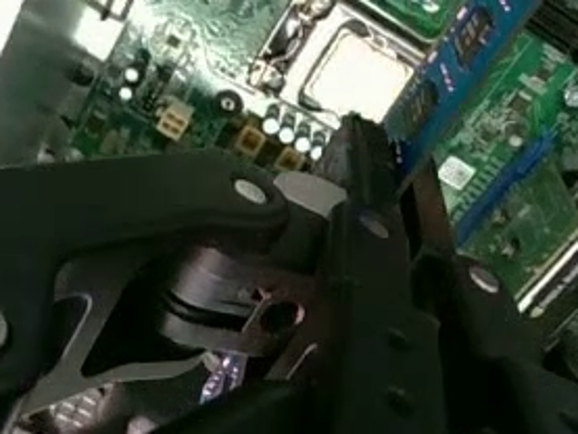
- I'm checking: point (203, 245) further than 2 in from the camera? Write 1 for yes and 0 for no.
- 1
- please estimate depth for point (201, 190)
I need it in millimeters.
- About 111 mm
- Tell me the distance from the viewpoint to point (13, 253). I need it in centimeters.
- About 8.5 cm
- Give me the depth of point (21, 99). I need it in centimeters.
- About 24.4 cm
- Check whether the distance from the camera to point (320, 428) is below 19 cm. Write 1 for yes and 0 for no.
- 1
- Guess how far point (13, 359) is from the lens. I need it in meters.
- About 0.073 m
